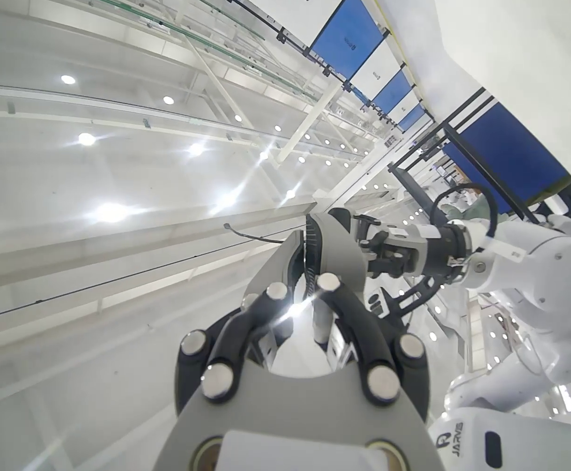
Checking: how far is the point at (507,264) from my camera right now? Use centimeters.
20.5 centimeters
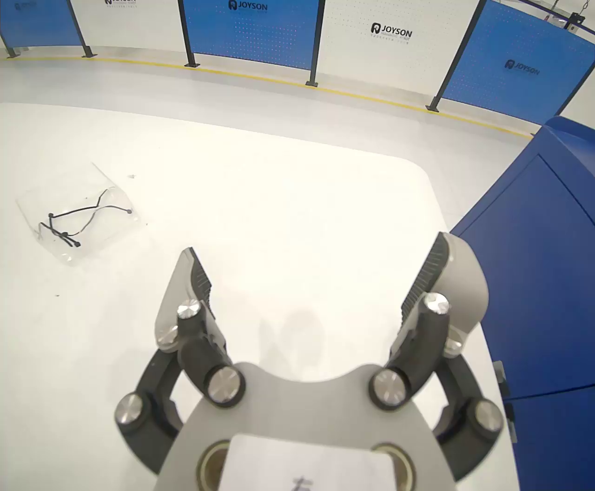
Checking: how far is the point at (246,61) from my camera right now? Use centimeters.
242.4 centimeters
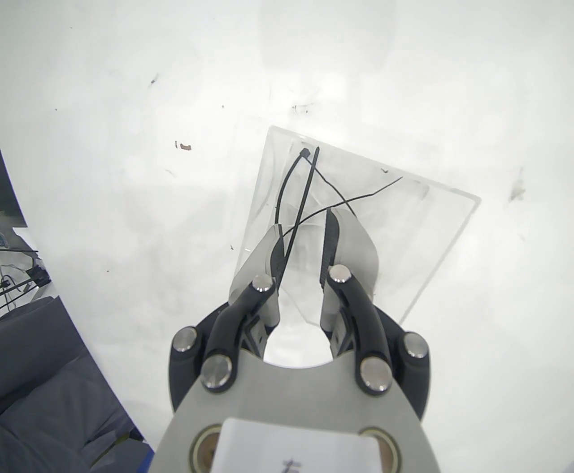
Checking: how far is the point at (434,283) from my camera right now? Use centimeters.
14.8 centimeters
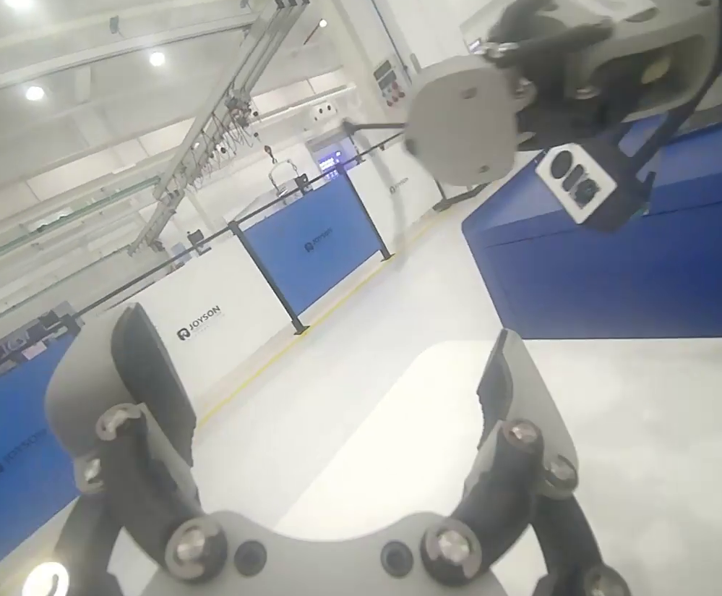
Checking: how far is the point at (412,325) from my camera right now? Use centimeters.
225.3 centimeters
